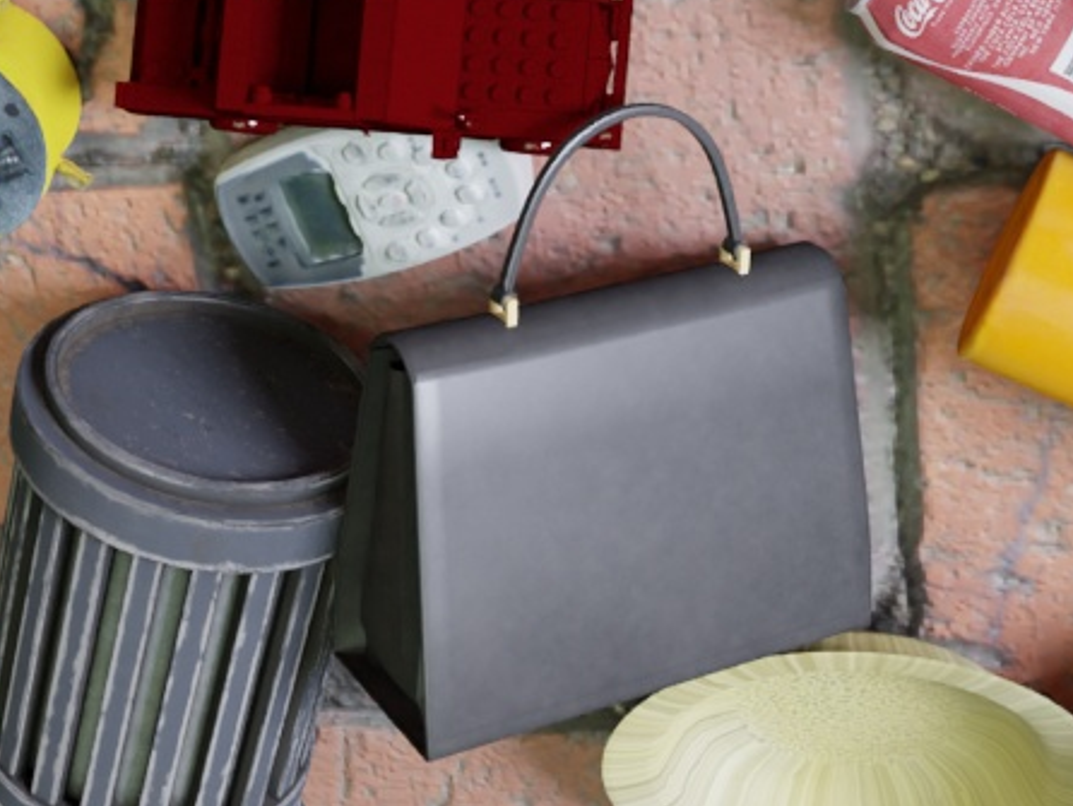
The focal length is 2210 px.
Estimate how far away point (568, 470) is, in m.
0.696
